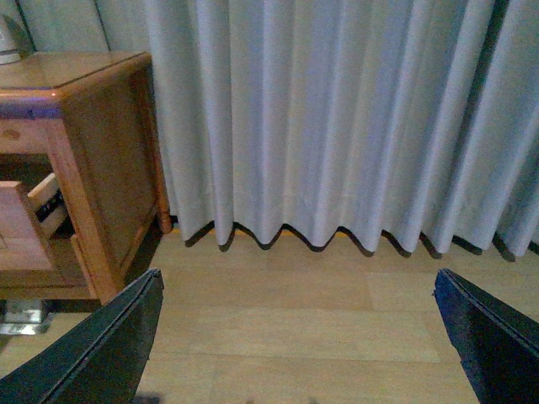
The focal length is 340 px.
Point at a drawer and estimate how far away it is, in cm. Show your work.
Pixel: (23, 136)
Edges: (23, 119), (23, 153)
Size in the image = 153 - 119 = 34 px
Physical size ≈ 5.0 cm
Distance from the camera = focal length × physical size / size in the image = 340 × 5.0 / 34 = 50.0 cm
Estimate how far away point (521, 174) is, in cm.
86.1
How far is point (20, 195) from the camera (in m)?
0.504
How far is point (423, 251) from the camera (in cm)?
94.3
